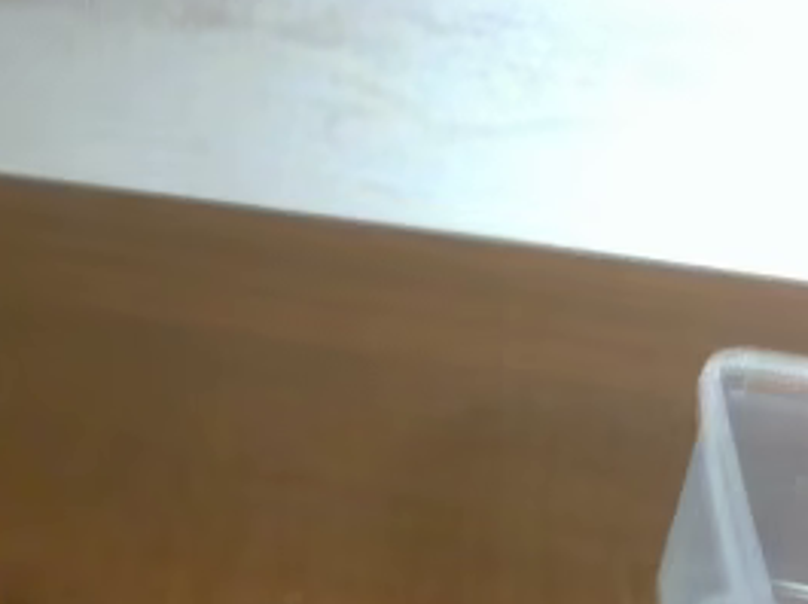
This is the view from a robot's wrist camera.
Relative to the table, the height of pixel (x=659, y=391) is 0.0 cm.
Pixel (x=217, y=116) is 5.8 cm above the table.
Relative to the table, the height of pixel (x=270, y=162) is 3.2 cm.
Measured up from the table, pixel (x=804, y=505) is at 4.6 cm.
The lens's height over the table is 29.2 cm.
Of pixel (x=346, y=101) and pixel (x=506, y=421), pixel (x=346, y=101) is higher.
